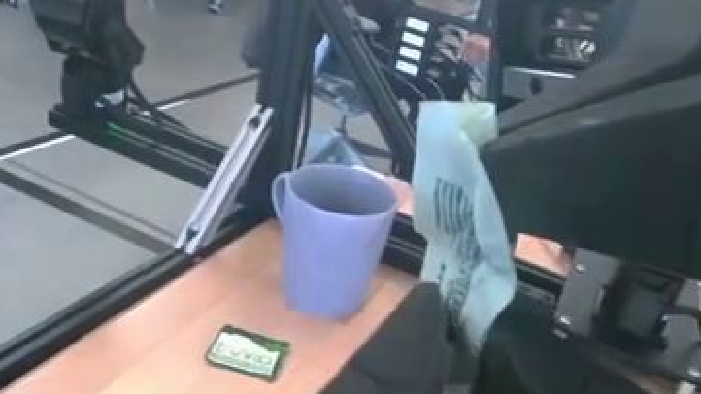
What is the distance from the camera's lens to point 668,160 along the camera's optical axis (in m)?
0.092

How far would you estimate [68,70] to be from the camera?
697 mm

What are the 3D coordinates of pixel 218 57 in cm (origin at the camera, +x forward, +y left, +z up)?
(362.7, 73.4, 78.3)

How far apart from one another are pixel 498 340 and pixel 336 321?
1.394 ft

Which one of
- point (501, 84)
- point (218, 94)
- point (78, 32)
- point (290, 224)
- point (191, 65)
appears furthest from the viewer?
point (191, 65)

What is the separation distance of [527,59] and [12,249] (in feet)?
6.333

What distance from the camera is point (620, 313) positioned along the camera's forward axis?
51.4cm

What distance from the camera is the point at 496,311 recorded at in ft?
0.300

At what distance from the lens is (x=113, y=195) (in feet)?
7.235

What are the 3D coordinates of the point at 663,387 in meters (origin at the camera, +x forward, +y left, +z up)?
(0.487, -0.254, -0.154)

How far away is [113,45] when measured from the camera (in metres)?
0.694

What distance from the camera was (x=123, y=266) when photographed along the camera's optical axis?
6.018 ft

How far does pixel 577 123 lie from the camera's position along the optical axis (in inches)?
3.61

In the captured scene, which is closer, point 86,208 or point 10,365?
point 10,365

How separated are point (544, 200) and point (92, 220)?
6.956 ft

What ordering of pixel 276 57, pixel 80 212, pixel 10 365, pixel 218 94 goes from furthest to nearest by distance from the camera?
pixel 218 94 > pixel 80 212 > pixel 276 57 > pixel 10 365

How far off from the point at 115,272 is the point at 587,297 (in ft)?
5.042

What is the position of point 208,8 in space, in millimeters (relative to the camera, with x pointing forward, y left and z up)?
(4626, 1003, 1344)

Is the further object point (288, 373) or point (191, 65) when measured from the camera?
point (191, 65)

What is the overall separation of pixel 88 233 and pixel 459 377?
2037 millimetres

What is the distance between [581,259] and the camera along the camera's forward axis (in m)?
0.612

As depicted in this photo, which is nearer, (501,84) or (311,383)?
(501,84)

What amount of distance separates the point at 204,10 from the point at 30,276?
3215 millimetres
